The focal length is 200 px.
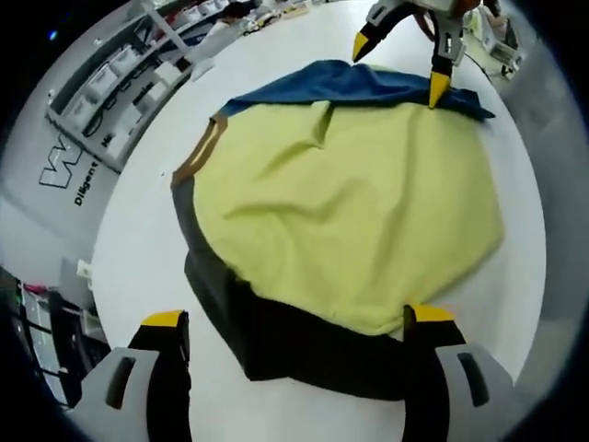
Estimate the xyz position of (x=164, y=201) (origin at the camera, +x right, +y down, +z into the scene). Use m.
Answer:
(-0.233, -0.034, 0.281)

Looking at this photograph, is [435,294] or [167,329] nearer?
[167,329]

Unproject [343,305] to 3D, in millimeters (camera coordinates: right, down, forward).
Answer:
(31, 58, 122)

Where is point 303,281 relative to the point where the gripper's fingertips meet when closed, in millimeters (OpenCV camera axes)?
(6, -6, 14)

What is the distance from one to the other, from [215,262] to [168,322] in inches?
3.36

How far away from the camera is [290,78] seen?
0.24m

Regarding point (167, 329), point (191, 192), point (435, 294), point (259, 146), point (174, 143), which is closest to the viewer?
point (167, 329)

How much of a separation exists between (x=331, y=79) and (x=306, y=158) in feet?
0.46

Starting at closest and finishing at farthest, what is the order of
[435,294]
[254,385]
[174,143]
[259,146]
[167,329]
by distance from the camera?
[167,329]
[435,294]
[254,385]
[259,146]
[174,143]

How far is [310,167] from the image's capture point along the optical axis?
16.9cm

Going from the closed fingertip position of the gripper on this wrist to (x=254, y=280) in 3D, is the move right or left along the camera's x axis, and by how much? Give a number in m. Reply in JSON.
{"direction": "left", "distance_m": 0.033}

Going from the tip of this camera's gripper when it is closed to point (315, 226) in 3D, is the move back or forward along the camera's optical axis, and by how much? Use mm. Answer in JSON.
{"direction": "forward", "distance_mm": 30}

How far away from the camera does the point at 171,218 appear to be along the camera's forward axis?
0.25 metres

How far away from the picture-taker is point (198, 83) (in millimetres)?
567

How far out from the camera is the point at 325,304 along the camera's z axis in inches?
4.94

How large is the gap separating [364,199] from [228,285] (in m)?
0.13

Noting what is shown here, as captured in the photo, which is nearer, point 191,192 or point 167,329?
point 167,329

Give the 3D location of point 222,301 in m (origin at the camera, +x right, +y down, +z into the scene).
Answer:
(-0.061, 0.065, 0.140)

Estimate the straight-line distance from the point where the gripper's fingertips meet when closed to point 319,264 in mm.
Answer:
31

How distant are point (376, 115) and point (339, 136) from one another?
0.05 meters

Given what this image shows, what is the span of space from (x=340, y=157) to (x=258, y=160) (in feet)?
0.29

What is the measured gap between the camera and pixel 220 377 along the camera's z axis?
0.14 metres

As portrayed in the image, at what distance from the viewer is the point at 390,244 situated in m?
0.13

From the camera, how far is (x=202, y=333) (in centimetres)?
16.4

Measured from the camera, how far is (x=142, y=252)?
0.859ft

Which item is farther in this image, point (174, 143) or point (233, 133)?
point (174, 143)

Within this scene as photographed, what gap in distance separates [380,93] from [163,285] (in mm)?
375
